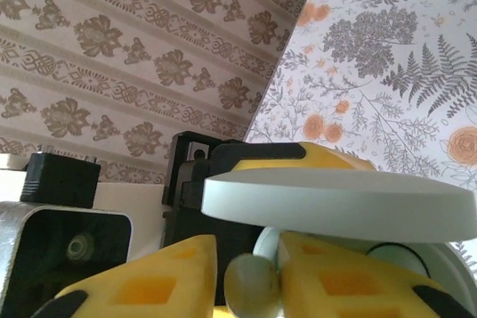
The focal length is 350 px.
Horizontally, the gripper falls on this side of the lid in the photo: left
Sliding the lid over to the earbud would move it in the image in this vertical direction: down.
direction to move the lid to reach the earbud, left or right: left
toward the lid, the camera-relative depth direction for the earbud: closer
